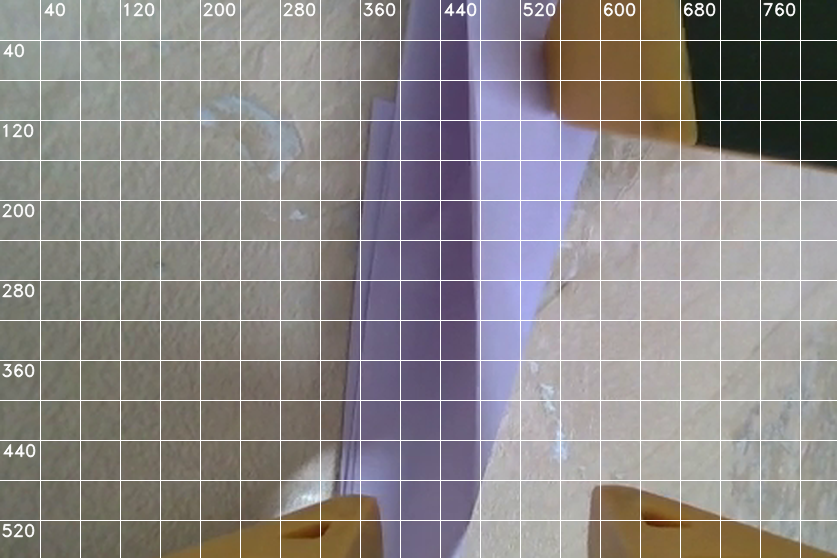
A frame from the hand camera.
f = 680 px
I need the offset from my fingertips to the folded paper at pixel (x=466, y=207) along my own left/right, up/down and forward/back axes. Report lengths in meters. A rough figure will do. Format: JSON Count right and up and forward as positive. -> {"right_m": 0.00, "up_m": 0.03, "forward_m": 0.04}
